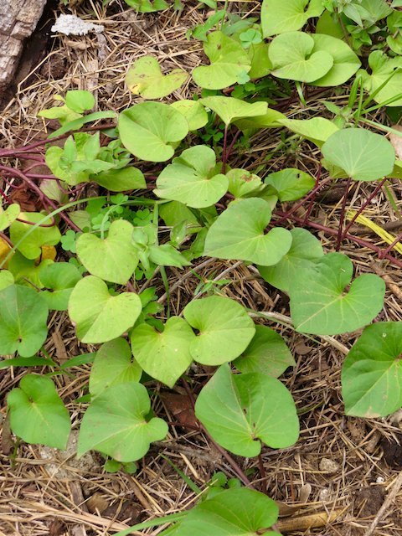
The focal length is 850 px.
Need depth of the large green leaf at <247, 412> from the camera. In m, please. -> 0.763 meters
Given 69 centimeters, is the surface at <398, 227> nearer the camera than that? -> No
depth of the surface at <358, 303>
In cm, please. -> 75.8 centimeters
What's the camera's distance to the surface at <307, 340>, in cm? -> 85.9 centimeters
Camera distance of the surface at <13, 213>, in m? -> 0.865 meters
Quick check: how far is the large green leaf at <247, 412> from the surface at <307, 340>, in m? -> 0.130 meters
